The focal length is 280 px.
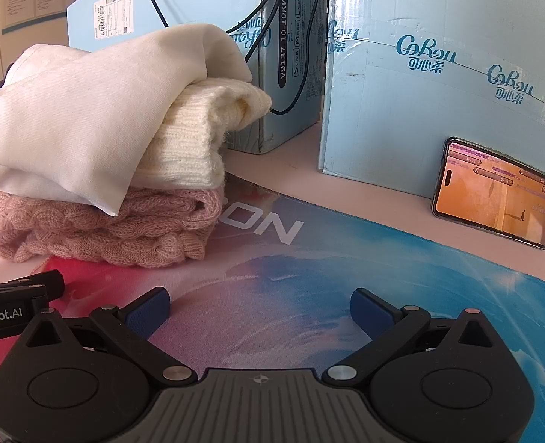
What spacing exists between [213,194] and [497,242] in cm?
25.5

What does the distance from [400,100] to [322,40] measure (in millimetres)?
192

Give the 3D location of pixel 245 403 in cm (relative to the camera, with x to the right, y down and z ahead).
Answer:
(-0.5, 3.6, 4.8)

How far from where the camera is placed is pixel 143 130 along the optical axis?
0.109 m

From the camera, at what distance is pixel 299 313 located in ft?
0.488

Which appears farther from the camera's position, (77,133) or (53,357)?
(77,133)

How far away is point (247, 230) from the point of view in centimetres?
20.5

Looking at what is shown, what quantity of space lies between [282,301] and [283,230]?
0.065m

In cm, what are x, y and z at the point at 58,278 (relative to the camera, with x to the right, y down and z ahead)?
(-12.7, 3.4, 12.9)

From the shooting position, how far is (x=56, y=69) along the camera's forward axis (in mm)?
102

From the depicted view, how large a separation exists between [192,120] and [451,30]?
0.730 feet

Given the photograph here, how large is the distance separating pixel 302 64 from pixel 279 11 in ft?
0.280

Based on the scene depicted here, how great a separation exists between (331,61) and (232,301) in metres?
0.208

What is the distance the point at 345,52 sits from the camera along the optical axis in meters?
0.204

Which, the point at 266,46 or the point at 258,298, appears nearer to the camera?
the point at 258,298

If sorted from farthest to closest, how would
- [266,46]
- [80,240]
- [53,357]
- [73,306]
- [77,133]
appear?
1. [266,46]
2. [80,240]
3. [73,306]
4. [77,133]
5. [53,357]

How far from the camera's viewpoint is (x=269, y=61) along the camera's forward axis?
25.2 cm

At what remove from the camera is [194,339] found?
0.132 metres

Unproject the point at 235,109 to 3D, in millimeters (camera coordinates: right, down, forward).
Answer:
(-20, -61, 143)

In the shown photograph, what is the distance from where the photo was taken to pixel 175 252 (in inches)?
6.43

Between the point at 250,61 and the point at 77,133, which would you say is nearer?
the point at 77,133

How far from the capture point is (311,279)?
0.169 meters

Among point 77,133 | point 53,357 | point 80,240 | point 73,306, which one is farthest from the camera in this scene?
point 80,240
